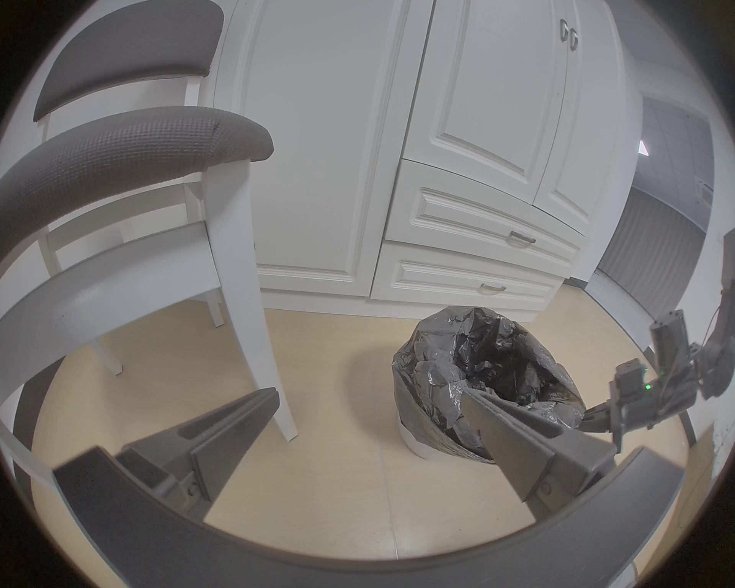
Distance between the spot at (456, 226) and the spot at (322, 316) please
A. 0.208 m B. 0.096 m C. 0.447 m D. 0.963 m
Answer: C
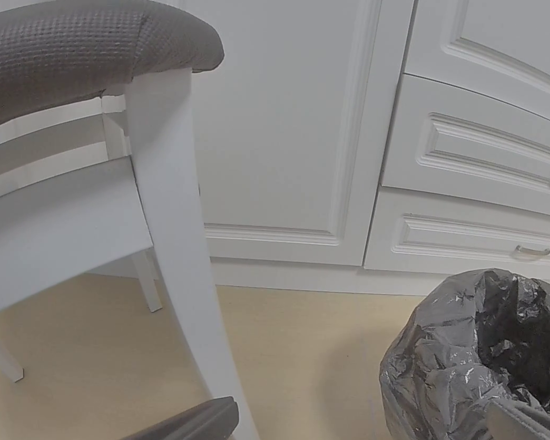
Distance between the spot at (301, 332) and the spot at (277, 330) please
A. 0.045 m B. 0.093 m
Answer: A
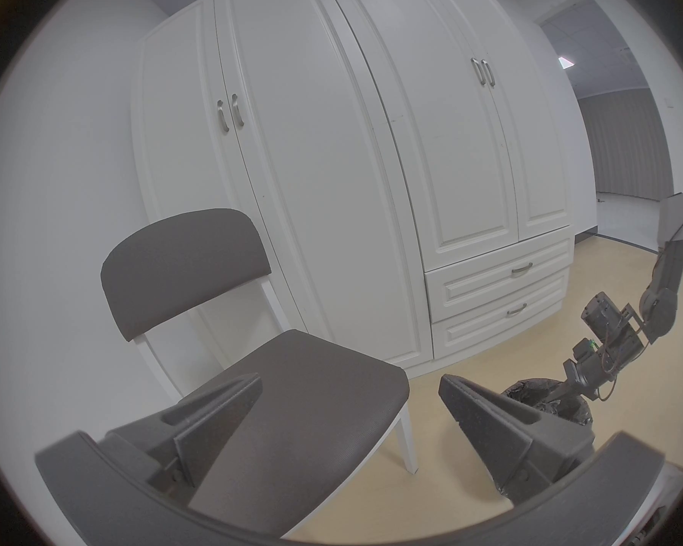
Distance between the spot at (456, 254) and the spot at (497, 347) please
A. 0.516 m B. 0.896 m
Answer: A
